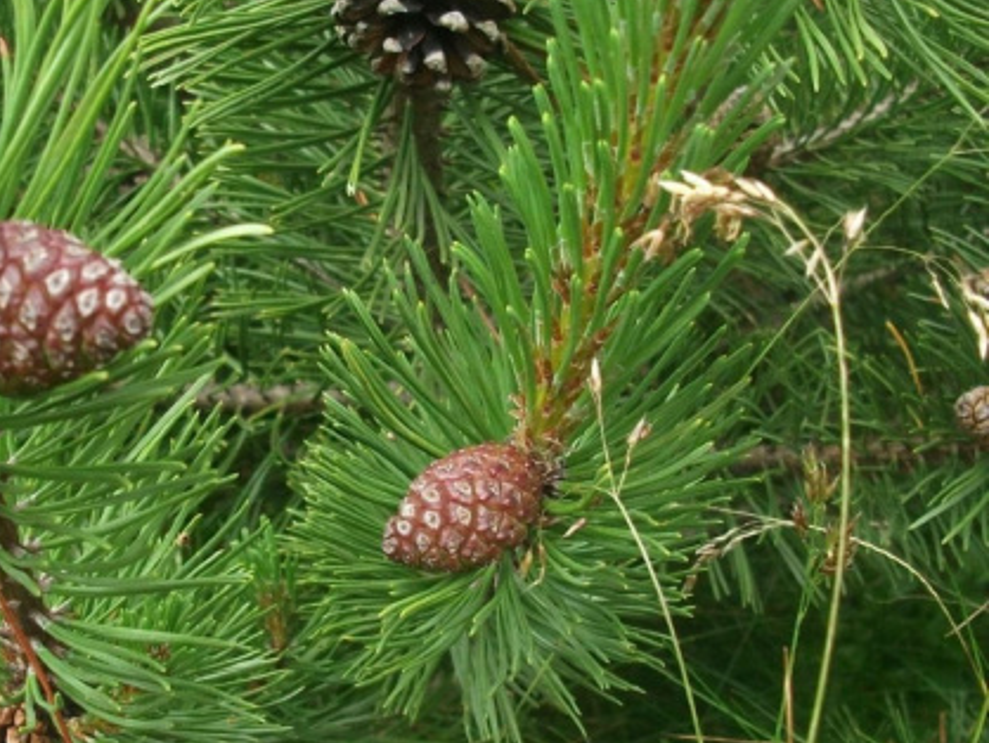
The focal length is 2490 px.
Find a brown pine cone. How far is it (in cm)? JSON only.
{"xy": [22, 304], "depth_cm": 39.6}
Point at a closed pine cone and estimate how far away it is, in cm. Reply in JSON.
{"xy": [469, 507], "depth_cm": 49.7}
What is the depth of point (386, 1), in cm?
53.7
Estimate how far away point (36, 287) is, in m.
0.396
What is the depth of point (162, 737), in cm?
54.3
